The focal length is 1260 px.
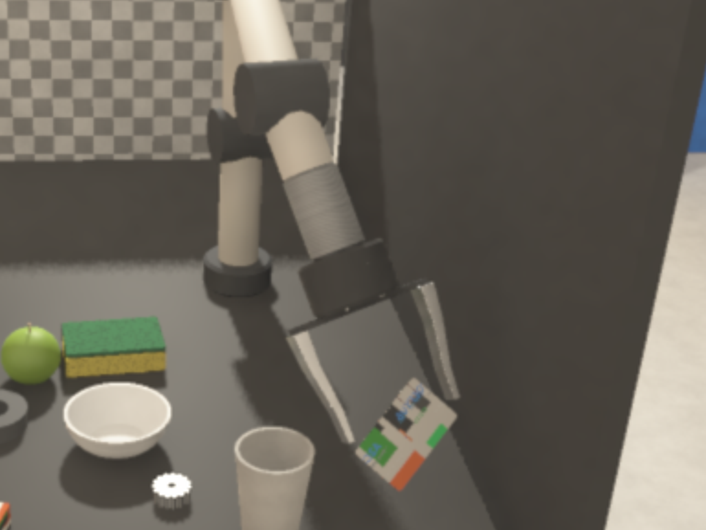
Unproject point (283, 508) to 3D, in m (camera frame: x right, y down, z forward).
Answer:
(-0.058, 0.204, 1.053)

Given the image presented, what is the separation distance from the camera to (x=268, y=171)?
1.831 m

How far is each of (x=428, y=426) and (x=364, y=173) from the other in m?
0.675

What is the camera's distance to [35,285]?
4.838 ft

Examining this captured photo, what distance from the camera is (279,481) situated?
3.393ft

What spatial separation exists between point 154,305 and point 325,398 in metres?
0.424

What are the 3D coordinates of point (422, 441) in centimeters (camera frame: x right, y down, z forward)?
(6.1, 15.5, 111.8)

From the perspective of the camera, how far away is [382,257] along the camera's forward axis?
109.1 centimetres

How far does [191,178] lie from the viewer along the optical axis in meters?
1.787

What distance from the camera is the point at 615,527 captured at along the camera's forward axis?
2.211 metres

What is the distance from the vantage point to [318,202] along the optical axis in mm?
1088

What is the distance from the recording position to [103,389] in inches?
48.47
